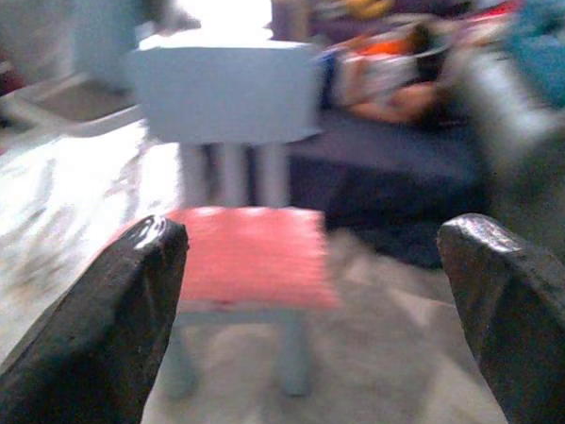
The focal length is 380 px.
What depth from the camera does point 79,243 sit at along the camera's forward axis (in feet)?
3.851

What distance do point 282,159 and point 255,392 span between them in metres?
0.519

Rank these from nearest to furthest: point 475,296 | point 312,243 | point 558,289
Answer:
point 558,289 → point 475,296 → point 312,243

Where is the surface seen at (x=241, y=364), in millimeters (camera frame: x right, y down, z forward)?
(-94, 354, 900)

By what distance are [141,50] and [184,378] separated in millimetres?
664

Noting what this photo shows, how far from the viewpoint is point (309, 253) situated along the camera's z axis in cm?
68.6

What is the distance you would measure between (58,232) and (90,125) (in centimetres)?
46.2

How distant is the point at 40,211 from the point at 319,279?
1089mm

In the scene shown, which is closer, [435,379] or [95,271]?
[95,271]

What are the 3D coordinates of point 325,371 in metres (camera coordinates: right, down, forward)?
(0.100, 0.366, 0.885)

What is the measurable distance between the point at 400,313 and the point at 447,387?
0.639ft

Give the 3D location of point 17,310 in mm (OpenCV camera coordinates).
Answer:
(-673, 249, 983)

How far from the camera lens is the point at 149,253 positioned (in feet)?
0.254

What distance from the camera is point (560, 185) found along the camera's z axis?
0.836m

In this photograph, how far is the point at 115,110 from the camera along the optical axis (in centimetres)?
98.2

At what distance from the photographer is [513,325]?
0.072m

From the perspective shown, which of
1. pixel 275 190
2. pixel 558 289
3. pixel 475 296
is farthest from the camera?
pixel 275 190

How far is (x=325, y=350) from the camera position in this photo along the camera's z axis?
91.7 centimetres

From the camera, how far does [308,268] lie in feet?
2.152

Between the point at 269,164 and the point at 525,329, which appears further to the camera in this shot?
the point at 269,164

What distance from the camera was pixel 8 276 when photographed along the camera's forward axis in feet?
3.523

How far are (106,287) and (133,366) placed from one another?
0.016 meters
